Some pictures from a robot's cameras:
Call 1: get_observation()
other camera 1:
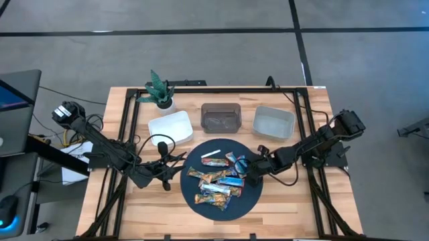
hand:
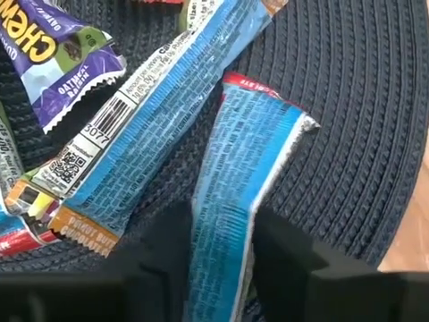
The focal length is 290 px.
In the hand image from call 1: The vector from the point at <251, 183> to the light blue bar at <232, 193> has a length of 0.7cm.
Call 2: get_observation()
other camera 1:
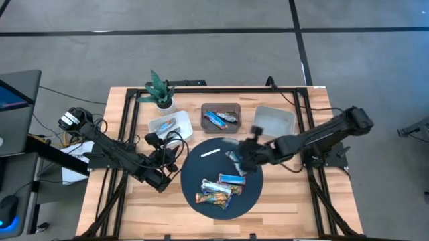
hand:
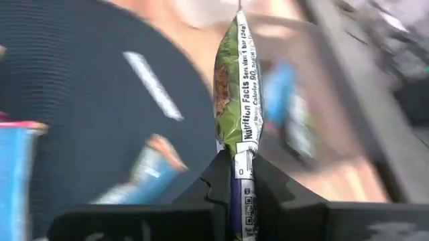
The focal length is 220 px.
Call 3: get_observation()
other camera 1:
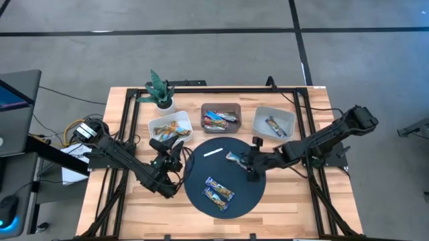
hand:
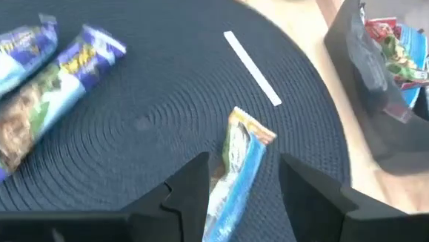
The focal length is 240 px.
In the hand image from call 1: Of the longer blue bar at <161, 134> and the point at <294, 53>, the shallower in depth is the longer blue bar at <161, 134>.
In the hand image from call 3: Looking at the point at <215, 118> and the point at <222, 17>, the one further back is the point at <222, 17>.
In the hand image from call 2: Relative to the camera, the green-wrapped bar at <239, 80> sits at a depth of 9.7cm.
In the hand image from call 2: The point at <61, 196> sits 18.7cm from the camera.
